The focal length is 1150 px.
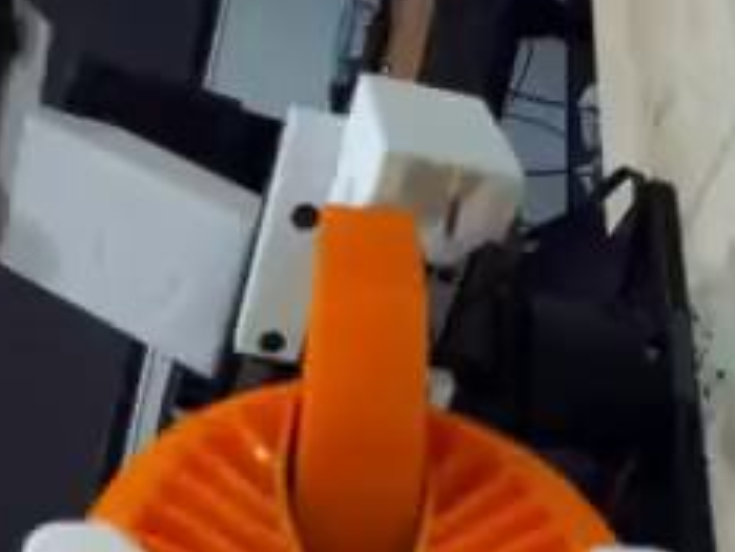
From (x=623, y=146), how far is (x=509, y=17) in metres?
0.36

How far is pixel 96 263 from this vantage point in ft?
1.20

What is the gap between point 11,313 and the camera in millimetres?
2349

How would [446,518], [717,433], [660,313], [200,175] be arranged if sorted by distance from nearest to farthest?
[446,518]
[200,175]
[717,433]
[660,313]

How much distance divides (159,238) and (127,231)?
1.2 centimetres

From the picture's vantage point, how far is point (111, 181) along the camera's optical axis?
0.35m

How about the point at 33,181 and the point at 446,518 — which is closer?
the point at 446,518

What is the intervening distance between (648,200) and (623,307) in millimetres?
51

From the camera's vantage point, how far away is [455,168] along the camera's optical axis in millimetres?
259

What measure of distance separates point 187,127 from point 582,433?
20.3 cm

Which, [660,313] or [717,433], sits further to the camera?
[660,313]

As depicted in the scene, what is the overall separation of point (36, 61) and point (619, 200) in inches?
13.29

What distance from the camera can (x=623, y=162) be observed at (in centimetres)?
62.3

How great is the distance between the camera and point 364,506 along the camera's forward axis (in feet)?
0.56

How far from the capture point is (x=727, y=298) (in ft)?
1.55

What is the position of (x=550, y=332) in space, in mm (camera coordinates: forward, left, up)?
(471, -74, -23)

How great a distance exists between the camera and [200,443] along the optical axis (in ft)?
0.57

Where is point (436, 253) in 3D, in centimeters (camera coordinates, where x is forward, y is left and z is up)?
(27.9, -1.6, 0.5)

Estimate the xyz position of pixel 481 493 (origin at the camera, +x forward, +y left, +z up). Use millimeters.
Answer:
(170, -17, -32)

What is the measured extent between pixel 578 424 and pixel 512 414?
0.099ft

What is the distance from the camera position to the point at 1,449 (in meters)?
2.20

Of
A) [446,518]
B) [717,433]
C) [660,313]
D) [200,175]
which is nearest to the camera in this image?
[446,518]

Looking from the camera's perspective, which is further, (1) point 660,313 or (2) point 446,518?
(1) point 660,313
